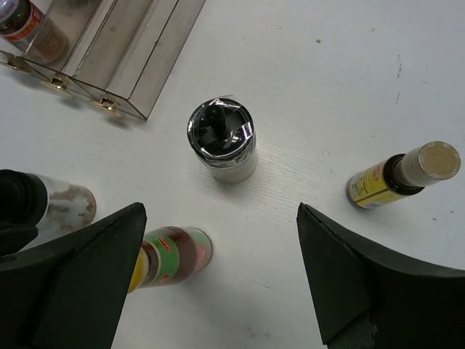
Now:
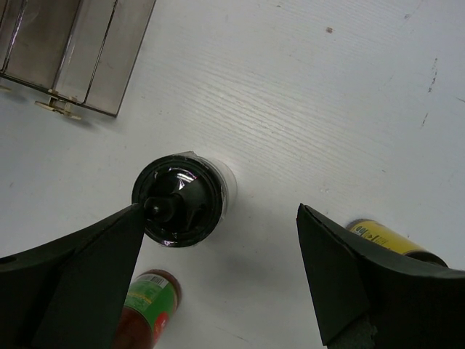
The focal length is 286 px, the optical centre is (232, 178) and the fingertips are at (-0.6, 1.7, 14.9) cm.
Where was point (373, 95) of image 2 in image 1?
[356, 82]
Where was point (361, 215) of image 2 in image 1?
[359, 171]
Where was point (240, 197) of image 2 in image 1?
[260, 164]
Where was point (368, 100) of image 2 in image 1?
[353, 86]
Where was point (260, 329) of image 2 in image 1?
[284, 277]
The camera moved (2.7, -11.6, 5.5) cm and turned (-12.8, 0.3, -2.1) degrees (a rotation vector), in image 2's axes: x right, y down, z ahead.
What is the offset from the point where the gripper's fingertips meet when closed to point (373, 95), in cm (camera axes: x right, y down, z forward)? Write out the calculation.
In image 1: (356, 82)
Lens distortion: small
Without the rotation = (356, 82) rotated by (12.8, -0.3, 2.1) degrees = (373, 9)
Parallax in y = 9 - 95 = -86 px
Pixels from centre = 9 - 178 = -169 px
Depth = (focal length · move down - pixels from centre · move ahead) / parallax = (286 · (-11.6) - (-169) · 5.5) / (-86) = (-3317.6 - (-929.5)) / (-86) = -2388.1 / (-86) = 27.8 cm
Right of the camera ≈ 13.9 cm
Down from the camera ≈ -8.2 cm
From the fingertips = (right, down, depth) - fingertips = (13.9, -8.2, 27.8) - (-0.6, 1.7, 14.9) = (14.5, -9.9, 12.9) cm
Between the fingers? no
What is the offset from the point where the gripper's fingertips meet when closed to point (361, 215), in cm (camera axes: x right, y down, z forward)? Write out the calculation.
In image 1: (359, 171)
Lens distortion: small
Without the rotation = (359, 171) rotated by (12.8, -0.3, 2.1) degrees = (362, 111)
Parallax in y = 111 - 215 = -104 px
Pixels from centre = 111 - 178 = -67 px
Depth = (focal length · move down - pixels from centre · move ahead) / parallax = (286 · (-11.6) - (-67) · 5.5) / (-104) = (-3317.6 - (-368.5)) / (-104) = -2949.1 / (-104) = 28.4 cm
Right of the camera = (x - centre x) · depth / focal length = (361 - 232) · 28.4 / 286 = 12.8 cm
Down from the camera = (y - centre y) · depth / focal length = (215 - 178) · 28.4 / 286 = 3.7 cm
From the fingertips = (right, down, depth) - fingertips = (12.8, 3.7, 28.4) - (-0.6, 1.7, 14.9) = (13.4, 2.0, 13.5) cm
Between the fingers? no
